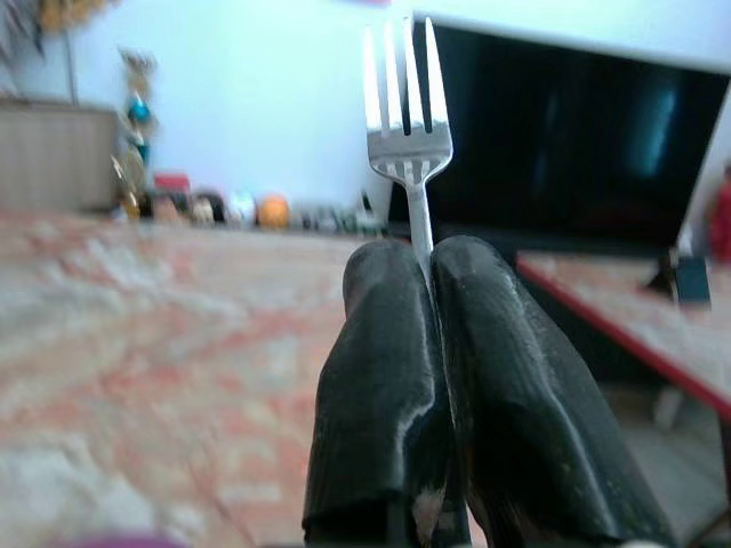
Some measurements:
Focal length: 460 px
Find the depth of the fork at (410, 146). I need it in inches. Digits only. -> 4.7
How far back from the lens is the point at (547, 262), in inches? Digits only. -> 33.0
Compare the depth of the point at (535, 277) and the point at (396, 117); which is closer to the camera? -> point at (396, 117)
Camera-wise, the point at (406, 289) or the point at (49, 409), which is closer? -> point at (406, 289)
